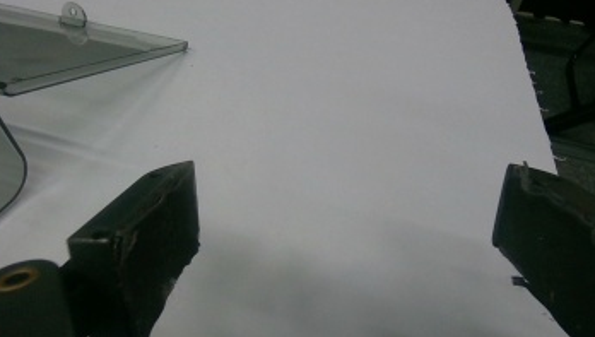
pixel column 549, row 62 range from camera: 61.8 inches.
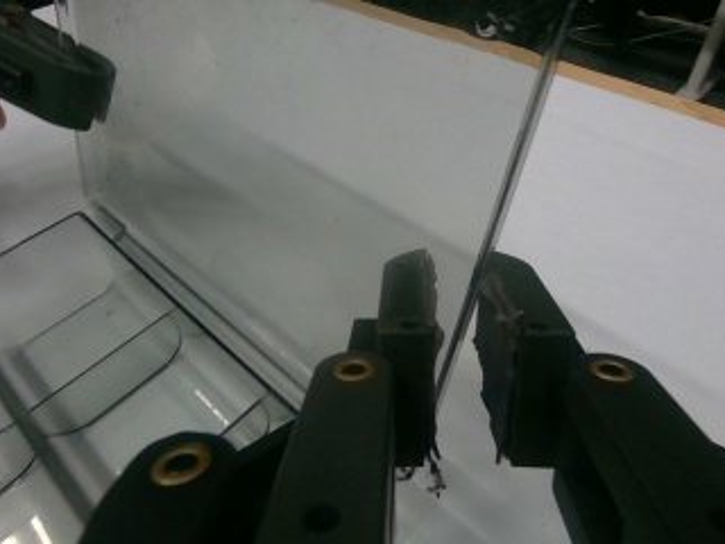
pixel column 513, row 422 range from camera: 3.1 inches.
